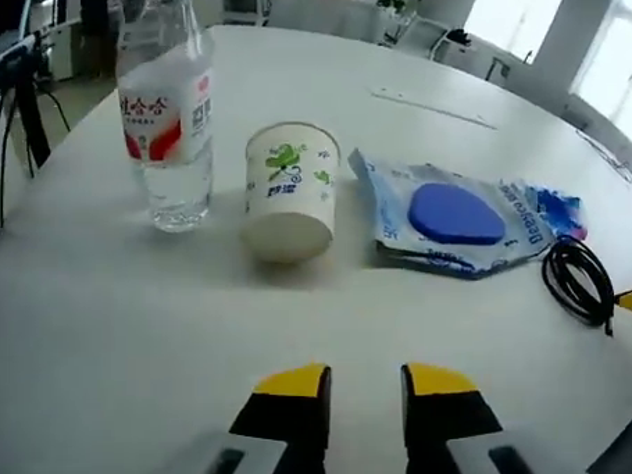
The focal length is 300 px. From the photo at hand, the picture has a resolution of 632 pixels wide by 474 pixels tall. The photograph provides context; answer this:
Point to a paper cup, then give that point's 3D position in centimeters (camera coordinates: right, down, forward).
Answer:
(289, 192), at (-1.5, -2.5, 16.3)

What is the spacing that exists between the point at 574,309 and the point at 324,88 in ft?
1.52

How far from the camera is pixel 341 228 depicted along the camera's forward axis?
0.23m

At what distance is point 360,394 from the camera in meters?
0.14

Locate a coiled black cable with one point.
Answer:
(578, 280)

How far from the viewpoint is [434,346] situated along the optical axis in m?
0.17

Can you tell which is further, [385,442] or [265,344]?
[265,344]

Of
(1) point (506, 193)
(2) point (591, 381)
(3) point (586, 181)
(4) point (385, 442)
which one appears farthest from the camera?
(3) point (586, 181)

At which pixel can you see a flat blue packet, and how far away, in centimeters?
[449, 216], 24.4 centimeters

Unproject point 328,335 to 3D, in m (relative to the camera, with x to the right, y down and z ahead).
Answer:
(0.006, 0.058, 0.167)

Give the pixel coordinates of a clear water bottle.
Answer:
(167, 102)

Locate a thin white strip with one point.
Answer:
(435, 106)

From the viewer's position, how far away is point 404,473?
113mm

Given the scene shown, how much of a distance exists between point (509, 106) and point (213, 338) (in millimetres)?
1014

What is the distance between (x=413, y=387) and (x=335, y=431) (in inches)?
2.74

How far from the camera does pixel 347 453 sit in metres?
0.12

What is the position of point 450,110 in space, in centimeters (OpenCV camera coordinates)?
(25.4, -25.1, 49.1)

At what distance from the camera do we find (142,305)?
0.16 m

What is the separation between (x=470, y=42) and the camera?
8.628 feet

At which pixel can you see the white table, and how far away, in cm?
[122, 324], 14.7 cm

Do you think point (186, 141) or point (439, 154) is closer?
point (186, 141)

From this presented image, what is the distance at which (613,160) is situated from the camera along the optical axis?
0.92m

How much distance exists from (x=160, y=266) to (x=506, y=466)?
0.673 ft
